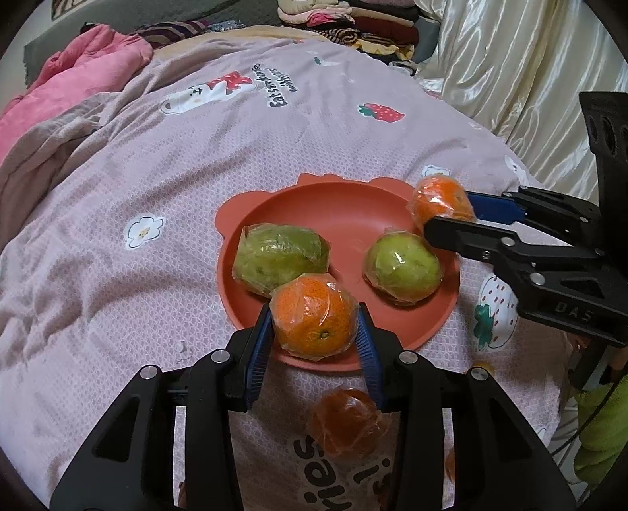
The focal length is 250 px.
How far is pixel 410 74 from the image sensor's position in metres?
1.099

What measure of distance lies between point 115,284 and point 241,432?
11.8cm

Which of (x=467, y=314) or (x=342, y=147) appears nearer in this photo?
(x=467, y=314)

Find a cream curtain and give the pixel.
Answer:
(512, 62)

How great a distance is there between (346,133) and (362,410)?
0.254 metres

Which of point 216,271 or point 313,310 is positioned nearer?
point 313,310

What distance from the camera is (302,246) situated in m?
0.130

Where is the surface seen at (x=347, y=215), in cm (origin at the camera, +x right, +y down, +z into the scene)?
(2.5, -3.0, 18.3)

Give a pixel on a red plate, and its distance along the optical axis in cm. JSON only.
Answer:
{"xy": [313, 205], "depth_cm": 18.0}

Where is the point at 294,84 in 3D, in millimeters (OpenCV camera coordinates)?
(-31, -273, 324)

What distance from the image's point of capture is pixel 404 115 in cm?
30.0

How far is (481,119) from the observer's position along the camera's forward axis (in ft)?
3.250

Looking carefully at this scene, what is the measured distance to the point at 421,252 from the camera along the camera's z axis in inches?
5.26

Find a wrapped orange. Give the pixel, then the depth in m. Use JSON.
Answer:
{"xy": [313, 318], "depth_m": 0.096}

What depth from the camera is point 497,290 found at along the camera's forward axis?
16.2 centimetres

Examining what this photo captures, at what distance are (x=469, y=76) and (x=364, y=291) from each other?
147.7 cm

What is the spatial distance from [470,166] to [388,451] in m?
0.300

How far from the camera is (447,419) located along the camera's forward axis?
0.120m

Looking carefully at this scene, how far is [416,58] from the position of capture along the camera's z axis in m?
1.160

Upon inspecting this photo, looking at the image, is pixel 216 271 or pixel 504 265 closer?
pixel 504 265
